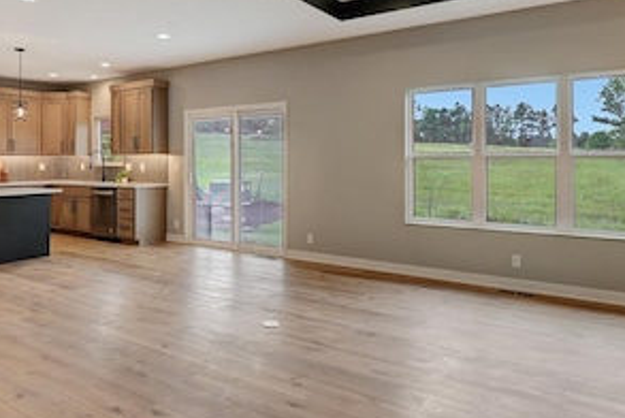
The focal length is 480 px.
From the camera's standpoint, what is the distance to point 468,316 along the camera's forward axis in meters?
4.24

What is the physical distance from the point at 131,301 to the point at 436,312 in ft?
8.93

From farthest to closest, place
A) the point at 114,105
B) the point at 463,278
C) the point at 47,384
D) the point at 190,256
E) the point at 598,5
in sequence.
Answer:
the point at 114,105 → the point at 190,256 → the point at 463,278 → the point at 598,5 → the point at 47,384

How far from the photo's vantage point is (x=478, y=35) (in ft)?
16.6

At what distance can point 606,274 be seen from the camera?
472 cm

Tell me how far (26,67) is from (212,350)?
634cm

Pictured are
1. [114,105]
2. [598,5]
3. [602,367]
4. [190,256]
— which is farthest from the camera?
[114,105]

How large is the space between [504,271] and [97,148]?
23.7ft

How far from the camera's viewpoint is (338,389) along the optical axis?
2879 mm

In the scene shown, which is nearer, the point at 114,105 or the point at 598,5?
the point at 598,5

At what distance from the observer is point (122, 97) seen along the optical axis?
7722 millimetres

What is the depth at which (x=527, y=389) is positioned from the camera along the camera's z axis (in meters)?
2.98

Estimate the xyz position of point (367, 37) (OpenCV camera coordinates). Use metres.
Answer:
(0.63, -2.12, 5.77)

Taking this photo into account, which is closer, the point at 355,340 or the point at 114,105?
the point at 355,340

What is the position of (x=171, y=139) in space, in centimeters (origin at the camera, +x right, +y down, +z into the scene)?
(-236, -118, 765)

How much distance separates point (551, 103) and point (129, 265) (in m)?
5.05

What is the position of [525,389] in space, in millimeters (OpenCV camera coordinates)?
(1190, 1004, 2981)

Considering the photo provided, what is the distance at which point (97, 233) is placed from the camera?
773 centimetres

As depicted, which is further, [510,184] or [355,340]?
[510,184]

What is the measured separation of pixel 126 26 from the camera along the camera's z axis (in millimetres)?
4978

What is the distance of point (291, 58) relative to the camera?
633 centimetres

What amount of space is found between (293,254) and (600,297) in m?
3.44

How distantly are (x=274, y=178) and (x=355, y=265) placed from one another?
1.71m
